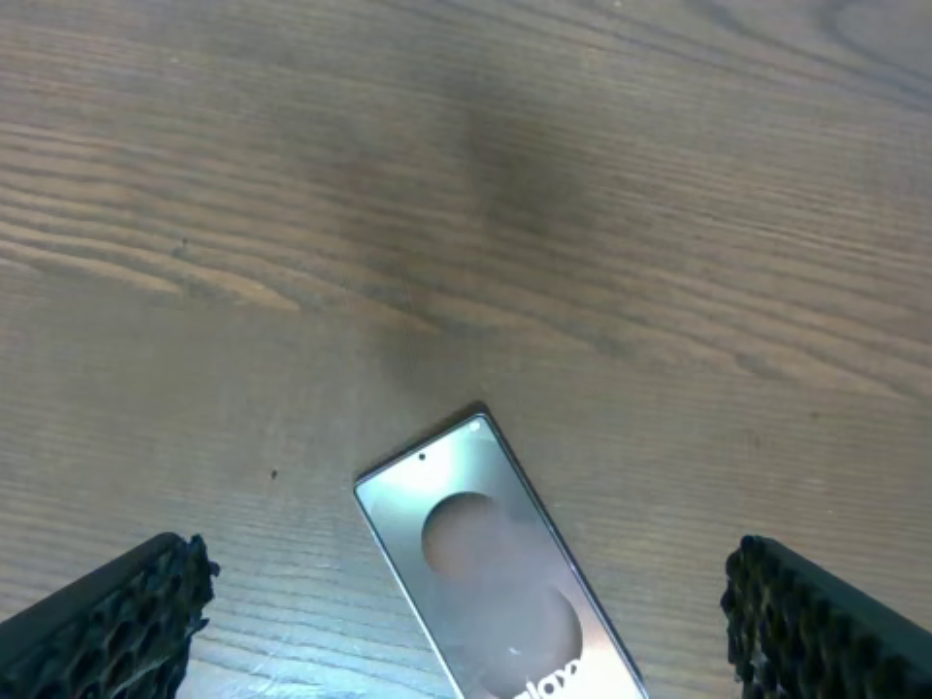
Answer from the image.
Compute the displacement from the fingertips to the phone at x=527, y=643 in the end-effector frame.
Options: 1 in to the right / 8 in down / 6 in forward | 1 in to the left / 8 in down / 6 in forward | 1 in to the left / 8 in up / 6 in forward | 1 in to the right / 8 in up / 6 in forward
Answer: 1 in to the right / 8 in down / 6 in forward
